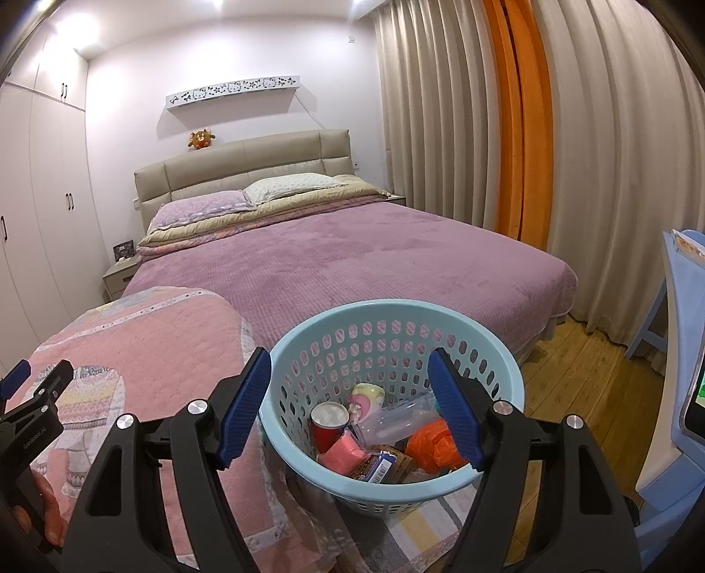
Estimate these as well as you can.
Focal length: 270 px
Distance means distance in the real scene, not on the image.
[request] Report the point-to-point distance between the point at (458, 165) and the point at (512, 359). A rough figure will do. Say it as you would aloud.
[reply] One thousand eight hundred millimetres.
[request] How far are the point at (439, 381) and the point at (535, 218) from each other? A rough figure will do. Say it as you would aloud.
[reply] One thousand six hundred thirty-four millimetres.
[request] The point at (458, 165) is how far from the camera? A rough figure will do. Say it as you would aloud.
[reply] One thousand six hundred seventy-two millimetres.
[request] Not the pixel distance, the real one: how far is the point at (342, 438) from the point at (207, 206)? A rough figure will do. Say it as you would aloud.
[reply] One thousand five hundred sixty-six millimetres.
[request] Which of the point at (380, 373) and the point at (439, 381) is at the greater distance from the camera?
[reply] The point at (380, 373).
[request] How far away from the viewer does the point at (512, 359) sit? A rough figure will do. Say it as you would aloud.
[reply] Two hundred thirty-eight millimetres.
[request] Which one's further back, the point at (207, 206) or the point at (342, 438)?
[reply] The point at (207, 206).
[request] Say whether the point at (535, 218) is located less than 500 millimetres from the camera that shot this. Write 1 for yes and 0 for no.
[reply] 0
